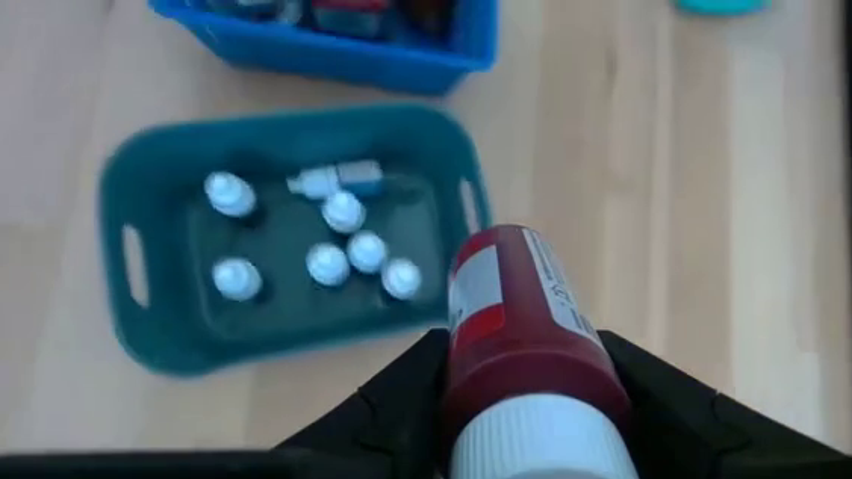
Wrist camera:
Please tell me whether the small red bottle near <527, 346> or the blue basket is farther from the camera.
blue basket
What's the z-distance of the teal bin near <186, 331> from the camera, in centimetres? No need to be exact. Leave out the unit.
22
Looking at the white cap near <327, 266>, how wide is it, in centimetres? No need to be exact. Leave out the unit.
2
